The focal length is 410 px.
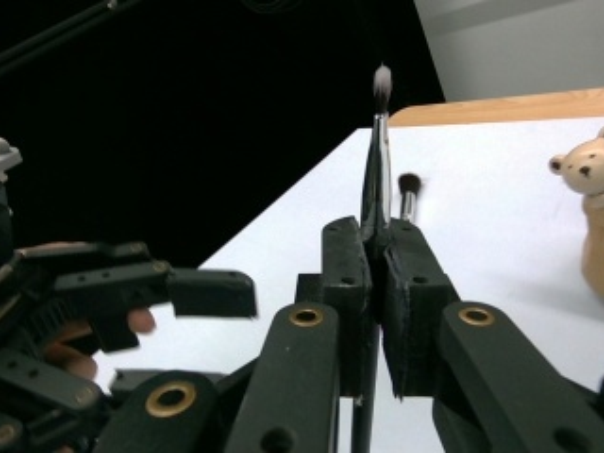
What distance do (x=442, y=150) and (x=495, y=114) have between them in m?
0.107

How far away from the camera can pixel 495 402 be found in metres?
0.050

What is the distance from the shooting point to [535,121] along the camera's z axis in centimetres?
40.4

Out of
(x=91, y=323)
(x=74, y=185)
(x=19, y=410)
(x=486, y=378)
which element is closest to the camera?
(x=486, y=378)

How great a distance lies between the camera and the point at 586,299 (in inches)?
9.08

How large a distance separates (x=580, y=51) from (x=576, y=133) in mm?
1181

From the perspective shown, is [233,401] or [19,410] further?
[19,410]

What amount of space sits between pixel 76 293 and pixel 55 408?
0.058 metres

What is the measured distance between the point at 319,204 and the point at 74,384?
38.3cm

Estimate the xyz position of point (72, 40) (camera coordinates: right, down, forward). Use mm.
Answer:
(-572, -468, 1070)

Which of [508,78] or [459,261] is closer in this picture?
[459,261]

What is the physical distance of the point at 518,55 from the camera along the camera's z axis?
4.506 feet

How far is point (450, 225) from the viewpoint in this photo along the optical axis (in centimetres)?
34.8

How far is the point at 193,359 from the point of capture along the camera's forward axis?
386 mm

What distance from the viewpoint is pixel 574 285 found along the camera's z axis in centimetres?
24.1

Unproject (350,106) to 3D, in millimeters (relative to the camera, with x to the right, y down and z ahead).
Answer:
(189, -461, 1569)

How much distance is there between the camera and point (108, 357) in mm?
470
